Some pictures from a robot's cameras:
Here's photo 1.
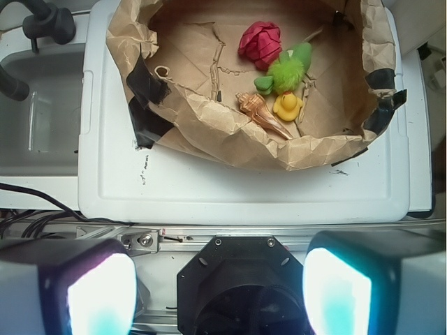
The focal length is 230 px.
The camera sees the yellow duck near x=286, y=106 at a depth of 26.8 centimetres.
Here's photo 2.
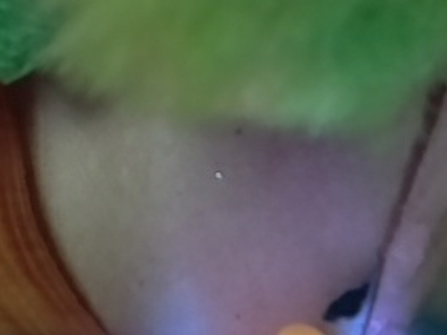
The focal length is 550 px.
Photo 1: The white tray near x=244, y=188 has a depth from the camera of 28.2 centimetres.
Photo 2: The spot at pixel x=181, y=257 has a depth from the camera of 6.4 centimetres.
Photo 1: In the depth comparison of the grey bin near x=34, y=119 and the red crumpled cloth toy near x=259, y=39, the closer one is the red crumpled cloth toy.
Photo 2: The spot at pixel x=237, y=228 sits 6.3 centimetres from the camera.
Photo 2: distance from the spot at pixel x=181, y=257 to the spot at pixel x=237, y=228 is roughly 0.7 centimetres
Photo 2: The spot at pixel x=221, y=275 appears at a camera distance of 6.4 centimetres.
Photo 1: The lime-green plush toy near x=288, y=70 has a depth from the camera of 25.1 centimetres.
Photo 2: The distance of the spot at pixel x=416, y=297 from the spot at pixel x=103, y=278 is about 3.7 centimetres.
